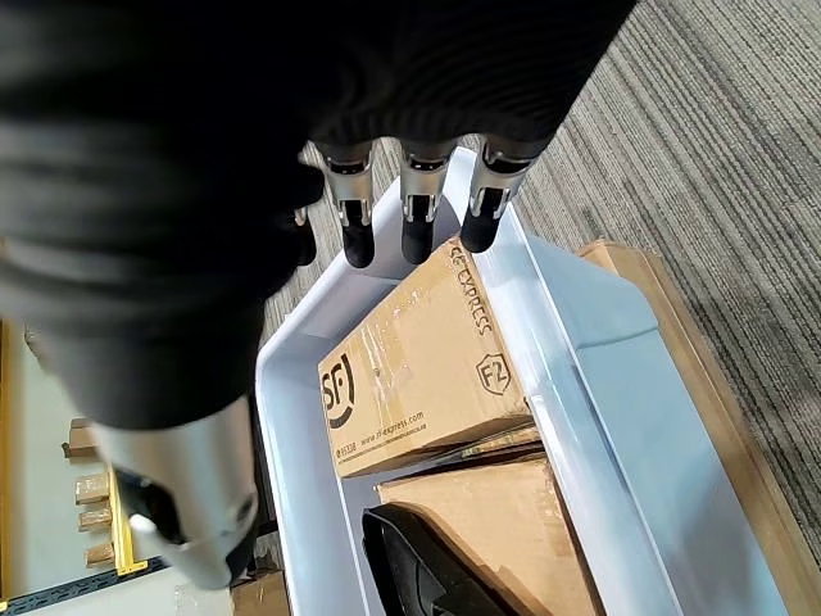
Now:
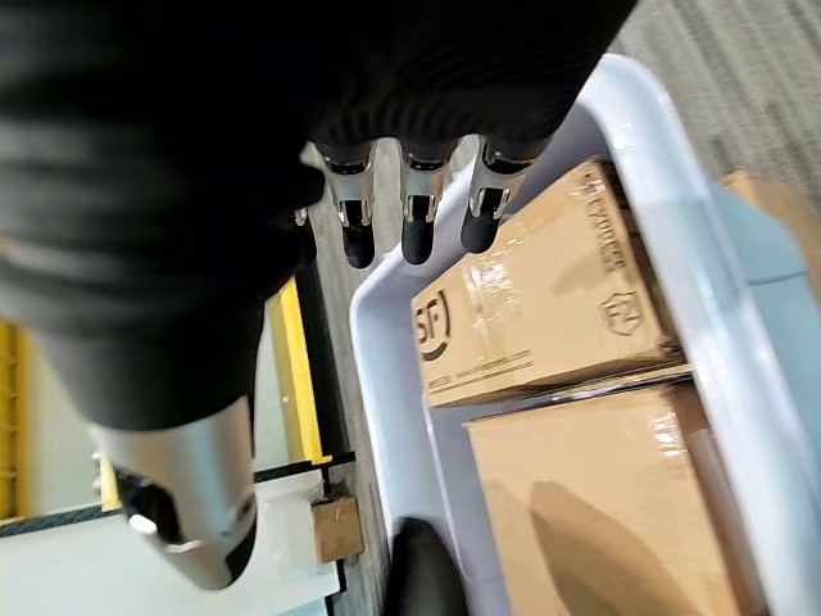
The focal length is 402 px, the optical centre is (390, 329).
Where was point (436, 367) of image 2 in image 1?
[343, 434]
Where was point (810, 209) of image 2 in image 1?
[667, 270]
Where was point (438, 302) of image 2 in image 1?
[341, 366]
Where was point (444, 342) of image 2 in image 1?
[349, 407]
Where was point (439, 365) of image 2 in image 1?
[346, 431]
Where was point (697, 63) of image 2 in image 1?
[565, 147]
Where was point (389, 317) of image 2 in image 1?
[295, 380]
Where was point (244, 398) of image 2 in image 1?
on the gripper
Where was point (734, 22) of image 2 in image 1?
[592, 113]
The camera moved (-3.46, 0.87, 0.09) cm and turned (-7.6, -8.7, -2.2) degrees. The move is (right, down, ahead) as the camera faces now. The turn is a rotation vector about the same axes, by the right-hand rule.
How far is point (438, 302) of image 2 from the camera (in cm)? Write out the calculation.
Match in image 1: (341, 366)
Lens distortion: small
Corrected for the turn = (341, 366) rotated by (7.6, 8.7, 2.2) degrees = (402, 312)
Parallax in x = 402 - 438 = -36 px
Pixels from centre = 402 - 390 = 12 px
Depth = (focal length × move right - pixels from centre × move ahead) / parallax = (402 × (-3.46) - 12 × 0.09) / (-36) = (-1390.92 - 1.08) / (-36) = -1392 / (-36) = 38.7 cm
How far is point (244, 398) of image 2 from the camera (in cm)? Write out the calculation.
Match in image 1: it moves with the camera, so can't triangulate
Depth by eye ≈ 6.6 cm
